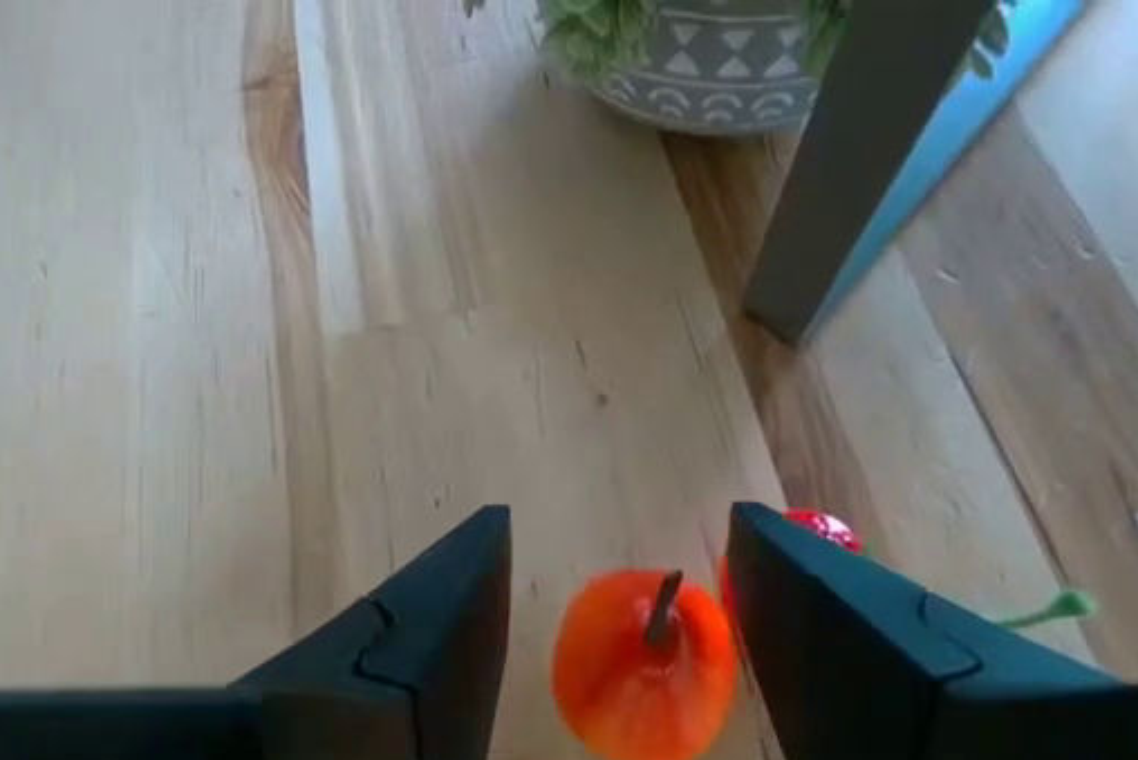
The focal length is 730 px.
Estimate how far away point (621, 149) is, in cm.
17.8
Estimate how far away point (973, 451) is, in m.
0.14
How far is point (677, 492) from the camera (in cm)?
14.3
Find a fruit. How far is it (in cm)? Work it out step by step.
Location: (646, 660)
Opposite edges: (554, 670), (735, 670)
Size in pixels = 735 − 554 = 181 px
Actual size ≈ 2.9 cm
Distance from the camera = focal length × actual size / size in pixels = 730 × 2.9 / 181 = 11.7 cm
